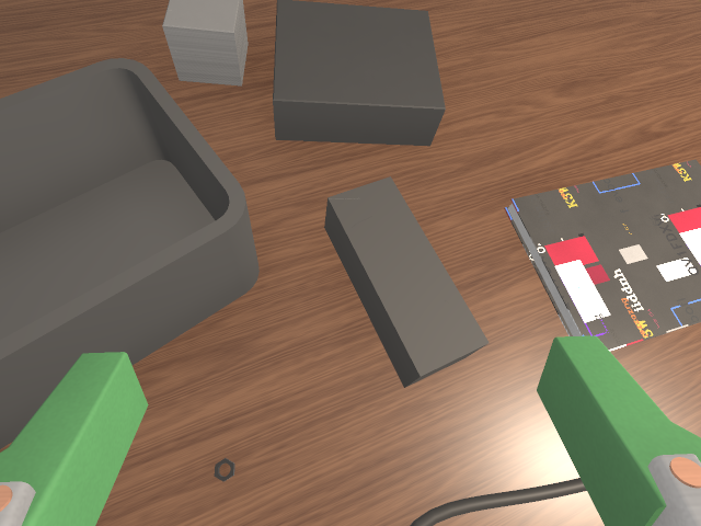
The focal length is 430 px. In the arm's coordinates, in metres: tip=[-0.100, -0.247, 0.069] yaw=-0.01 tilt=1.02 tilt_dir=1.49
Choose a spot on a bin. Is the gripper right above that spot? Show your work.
Bin: at (101, 216)
Spot straight below the gripper: (316, 427)
Error right in the picture ≈ -0.138 m
Error up in the picture ≈ 0.133 m
Picture right, in the arm's axes = (cos(yaw), sin(yaw)) = (cos(-0.01), sin(-0.01)) = (1.000, -0.010)
Picture up, in the arm's axes = (-sin(yaw), cos(yaw)) = (0.010, 1.000)
Move = error right * picture right + error up * picture up = -0.138 * (1.000, -0.010) + 0.133 * (0.010, 1.000) = (-0.137, 0.134) m
New position = tip + move = (-0.100, -0.247) + (-0.137, 0.134) = (-0.237, -0.113) m
Length of the move = sqrt((-0.137)^2 + 0.134^2) = 0.192 m
Lined up (within 0.02 m)? 0.192 >= 0.02, so no
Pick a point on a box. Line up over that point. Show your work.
Box: at (355, 75)
Spot straight below the gripper: (316, 427)
Error right in the picture ≈ 0.029 m
Error up in the picture ≈ 0.231 m
Picture right, in the arm's axes = (cos(yaw), sin(yaw)) = (cos(-0.01), sin(-0.01)) = (1.000, -0.010)
Picture up, in the arm's axes = (-sin(yaw), cos(yaw)) = (0.010, 1.000)
Move = error right * picture right + error up * picture up = 0.029 * (1.000, -0.010) + 0.231 * (0.010, 1.000) = (0.031, 0.231) m
New position = tip + move = (-0.100, -0.247) + (0.031, 0.231) = (-0.069, -0.016) m
Length of the move = sqrt(0.031^2 + 0.231^2) = 0.233 m
Lined up before the move (within 0.02 m)? 0.233 >= 0.02, so no
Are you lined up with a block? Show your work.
Block: at (401, 281)
Spot straight below the gripper: (316, 427)
Error right in the picture ≈ 0.048 m
Error up in the picture ≈ 0.073 m
Picture right, in the arm's axes = (cos(yaw), sin(yaw)) = (cos(-0.01), sin(-0.01)) = (1.000, -0.010)
Picture up, in the arm's axes = (-sin(yaw), cos(yaw)) = (0.010, 1.000)
Move = error right * picture right + error up * picture up = 0.048 * (1.000, -0.010) + 0.073 * (0.010, 1.000) = (0.049, 0.073) m
New position = tip + move = (-0.100, -0.247) + (0.049, 0.073) = (-0.051, -0.174) m
Length of the move = sqrt(0.049^2 + 0.073^2) = 0.088 m
Lined up (within 0.02 m)? 0.088 >= 0.02, so no
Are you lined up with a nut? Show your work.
Nut: at (218, 467)
Spot straight below the gripper: (316, 427)
Error right in the picture ≈ -0.051 m
Error up in the picture ≈ -0.019 m
Picture right, in the arm's axes = (cos(yaw), sin(yaw)) = (cos(-0.01), sin(-0.01)) = (1.000, -0.010)
Picture up, in the arm's axes = (-sin(yaw), cos(yaw)) = (0.010, 1.000)
Move = error right * picture right + error up * picture up = -0.051 * (1.000, -0.010) + (-0.019) * (0.010, 1.000) = (-0.051, -0.018) m
New position = tip + move = (-0.100, -0.247) + (-0.051, -0.018) = (-0.151, -0.265) m
Length of the move = sqrt((-0.051)^2 + (-0.018)^2) = 0.054 m
Lined up (within 0.02 m)? 0.054 >= 0.02, so no
